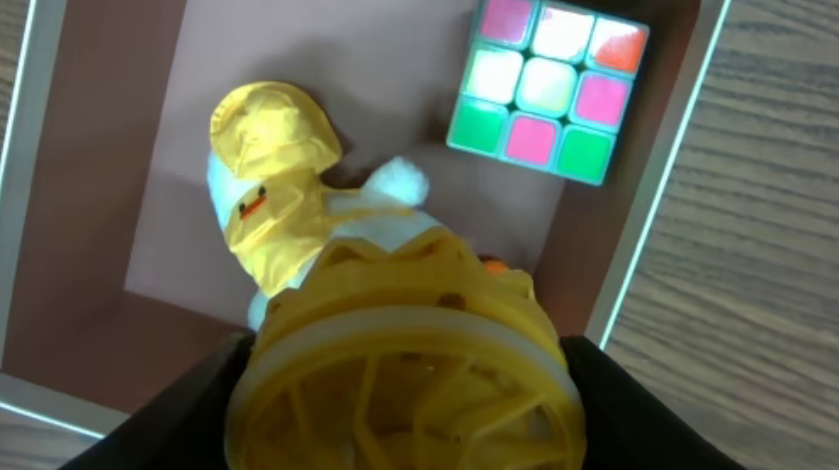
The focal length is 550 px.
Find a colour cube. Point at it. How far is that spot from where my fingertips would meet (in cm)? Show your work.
Where the fingertips would meet: pixel (400, 368), depth ≈ 9.5 cm
Colour cube: pixel (554, 51), depth ≈ 18.6 cm
Ahead = object depth - fingertip depth = 18.6 - 9.5 = 9.1 cm
Right of the fingertips ≈ 5.2 cm
Down from the fingertips ≈ -7.4 cm
Distance = sqrt(ahead^2 + right^2 + down^2) = sqrt(9.1^2 + 5.2^2 + (-7.4)^2) = 12.8 cm
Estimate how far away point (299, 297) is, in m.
0.080
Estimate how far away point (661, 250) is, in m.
0.250
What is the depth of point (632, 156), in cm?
17.9
